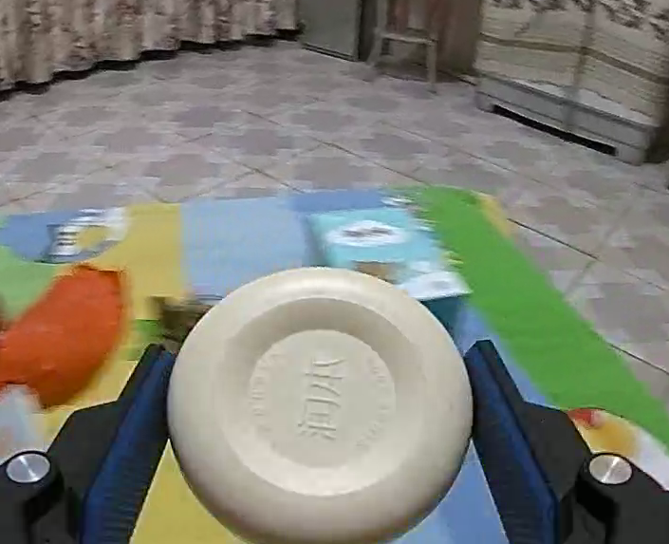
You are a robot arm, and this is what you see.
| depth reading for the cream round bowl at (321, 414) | 99 mm. |
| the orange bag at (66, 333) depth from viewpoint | 321 mm. |
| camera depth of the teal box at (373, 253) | 366 mm. |
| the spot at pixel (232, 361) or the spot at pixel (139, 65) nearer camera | The spot at pixel (232, 361). |
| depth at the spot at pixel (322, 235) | 383 mm. |
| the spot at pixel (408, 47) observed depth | 2603 mm. |
